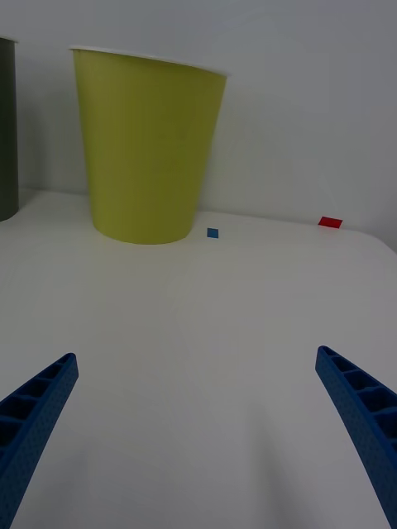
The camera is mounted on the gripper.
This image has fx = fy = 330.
The light green bin less wide than 250 millimeters?

Yes.

